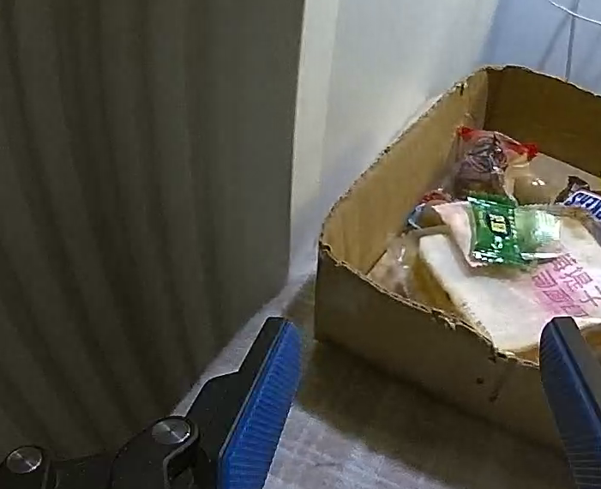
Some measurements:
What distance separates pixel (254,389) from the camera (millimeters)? roughly 98 millimeters
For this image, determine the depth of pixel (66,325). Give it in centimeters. roughly 32.9 centimeters
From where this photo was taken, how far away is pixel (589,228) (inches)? roughly 10.2 inches
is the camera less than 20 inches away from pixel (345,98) yes
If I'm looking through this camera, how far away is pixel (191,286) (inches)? roughly 13.6 inches
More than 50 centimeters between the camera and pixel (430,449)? no
